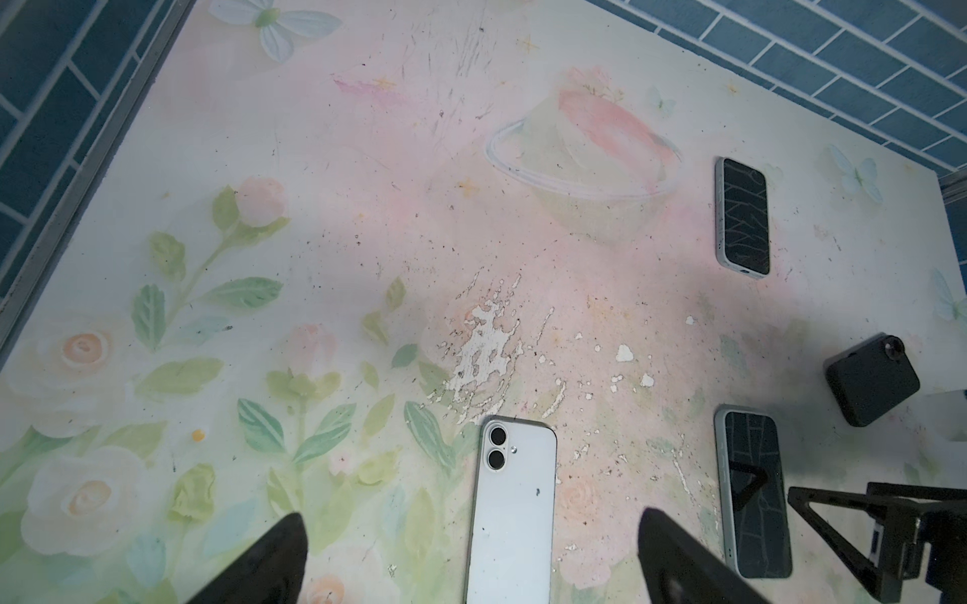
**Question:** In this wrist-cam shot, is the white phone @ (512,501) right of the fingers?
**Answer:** Yes.

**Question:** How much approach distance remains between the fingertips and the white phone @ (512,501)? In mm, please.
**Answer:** 135 mm.

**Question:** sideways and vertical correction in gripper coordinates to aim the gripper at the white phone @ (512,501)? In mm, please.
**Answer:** Right 39 mm / down 163 mm.

